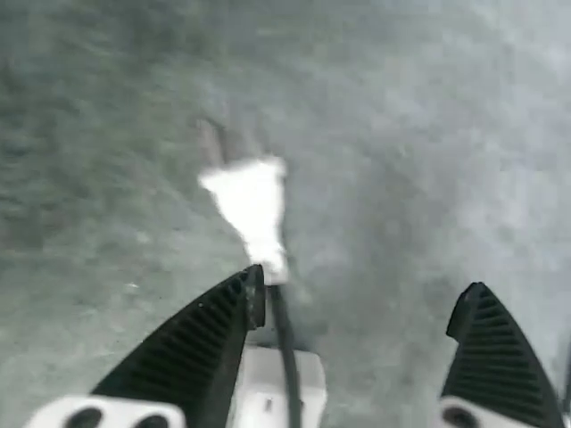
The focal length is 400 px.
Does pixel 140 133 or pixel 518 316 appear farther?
pixel 518 316

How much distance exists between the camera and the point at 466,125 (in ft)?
0.423

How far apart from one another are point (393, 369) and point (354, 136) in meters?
0.100

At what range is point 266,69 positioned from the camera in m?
0.118

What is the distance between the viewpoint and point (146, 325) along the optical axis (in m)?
0.150

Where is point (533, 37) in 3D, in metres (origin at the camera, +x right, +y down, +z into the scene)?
(0.072, -0.053, 0.120)

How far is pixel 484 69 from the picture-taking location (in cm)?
12.3

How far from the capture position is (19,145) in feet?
0.398

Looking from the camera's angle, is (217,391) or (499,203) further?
(499,203)

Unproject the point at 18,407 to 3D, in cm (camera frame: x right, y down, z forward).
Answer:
(-11.2, 7.8, 16.2)

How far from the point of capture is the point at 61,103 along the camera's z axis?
11.8 cm

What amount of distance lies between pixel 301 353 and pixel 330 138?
0.086 metres

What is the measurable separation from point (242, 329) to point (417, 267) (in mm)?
71

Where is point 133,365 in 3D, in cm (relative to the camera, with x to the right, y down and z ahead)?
(-3.4, 3.2, 8.6)

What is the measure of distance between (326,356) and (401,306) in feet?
0.120

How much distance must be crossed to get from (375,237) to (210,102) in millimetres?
72

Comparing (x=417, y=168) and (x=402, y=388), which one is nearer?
(x=417, y=168)

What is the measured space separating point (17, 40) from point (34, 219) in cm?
5.4

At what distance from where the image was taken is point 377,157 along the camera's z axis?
0.131 meters

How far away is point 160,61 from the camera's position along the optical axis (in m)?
0.115

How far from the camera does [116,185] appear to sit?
128mm

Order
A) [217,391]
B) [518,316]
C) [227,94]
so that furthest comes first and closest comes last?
[518,316], [227,94], [217,391]

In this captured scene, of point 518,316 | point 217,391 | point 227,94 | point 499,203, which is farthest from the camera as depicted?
point 518,316
